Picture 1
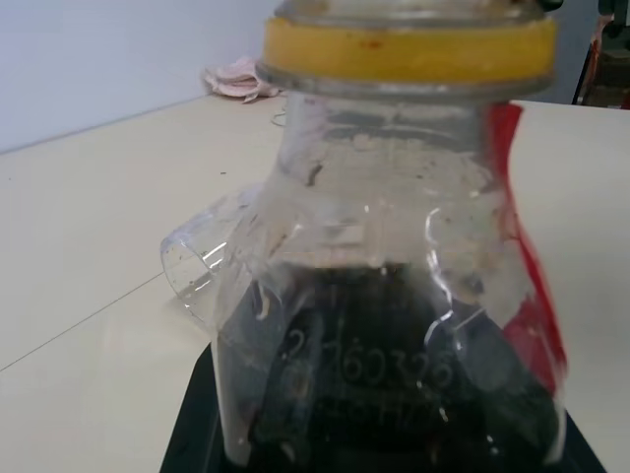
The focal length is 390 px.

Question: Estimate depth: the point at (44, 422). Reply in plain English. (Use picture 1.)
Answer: The image puts the point at (44, 422) at a depth of 17.6cm.

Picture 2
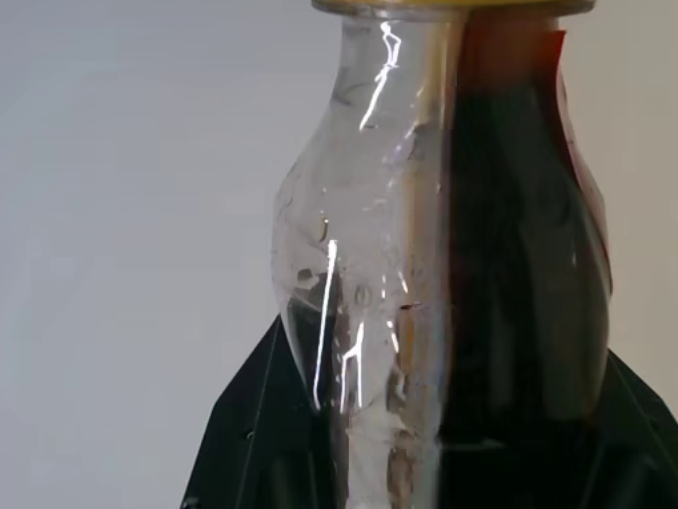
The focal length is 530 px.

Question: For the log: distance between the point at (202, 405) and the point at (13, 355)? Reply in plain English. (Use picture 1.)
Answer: The point at (13, 355) lies at a distance from the point at (202, 405) of about 20.9cm.

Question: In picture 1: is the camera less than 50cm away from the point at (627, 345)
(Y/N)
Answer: Y

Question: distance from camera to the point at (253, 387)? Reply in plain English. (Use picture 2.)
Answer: The image puts the point at (253, 387) at a depth of 7.1cm.

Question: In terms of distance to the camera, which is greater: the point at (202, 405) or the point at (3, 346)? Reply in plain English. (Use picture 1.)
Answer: Of the point at (202, 405) and the point at (3, 346), the one sitting further away is the point at (3, 346).

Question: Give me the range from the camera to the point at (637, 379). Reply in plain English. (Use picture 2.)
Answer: Along the camera's viewing axis, the point at (637, 379) is 7.5cm out.

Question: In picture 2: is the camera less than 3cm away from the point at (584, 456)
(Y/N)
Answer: N

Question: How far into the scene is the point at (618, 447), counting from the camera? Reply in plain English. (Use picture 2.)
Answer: The distance between the lens and the point at (618, 447) is 6.5cm.

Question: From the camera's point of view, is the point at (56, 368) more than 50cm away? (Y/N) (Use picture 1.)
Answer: N

